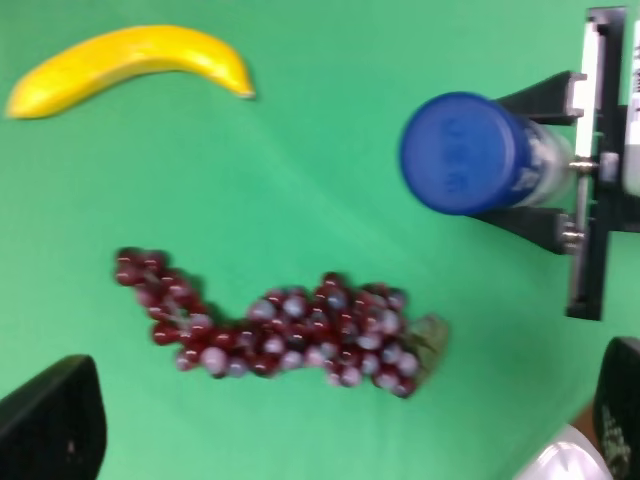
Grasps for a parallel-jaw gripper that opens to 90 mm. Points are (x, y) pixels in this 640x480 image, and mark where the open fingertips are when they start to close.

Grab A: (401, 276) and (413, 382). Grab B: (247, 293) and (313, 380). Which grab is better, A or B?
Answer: B

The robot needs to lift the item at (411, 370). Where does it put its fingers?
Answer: [[277, 391], [290, 279]]

